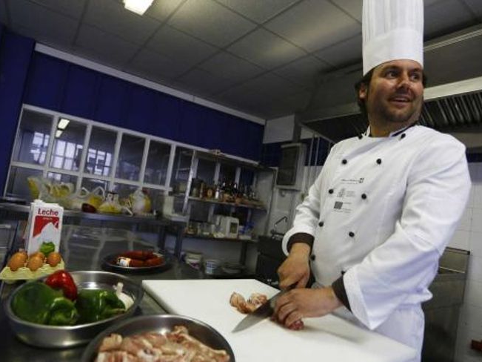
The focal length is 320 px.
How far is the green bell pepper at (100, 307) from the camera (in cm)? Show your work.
Edges: (75, 306), (125, 306)
True size ≈ 9.8 cm
Apparent size = 125 - 75 = 50 px
Depth = focal length * true size / apparent size = 320 * 9.8 / 50 = 62.7 cm
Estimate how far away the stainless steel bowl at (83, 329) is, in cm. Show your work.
Edges: (8, 323), (143, 291)
True size ≈ 22.9 cm
Apparent size = sqrt((143 - 8)^2 + (323 - 291)^2) = 139 px
Depth = focal length * true size / apparent size = 320 * 22.9 / 139 = 52.7 cm
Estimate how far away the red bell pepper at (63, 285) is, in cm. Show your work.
Edges: (45, 277), (76, 298)
True size ≈ 7.7 cm
Apparent size = sqrt((76 - 45)^2 + (298 - 277)^2) = 37 px
Depth = focal length * true size / apparent size = 320 * 7.7 / 37 = 66.6 cm
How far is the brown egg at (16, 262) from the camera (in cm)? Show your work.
Edges: (7, 261), (26, 261)
True size ≈ 5.1 cm
Apparent size = 26 - 7 = 19 px
Depth = focal length * true size / apparent size = 320 * 5.1 / 19 = 85.9 cm
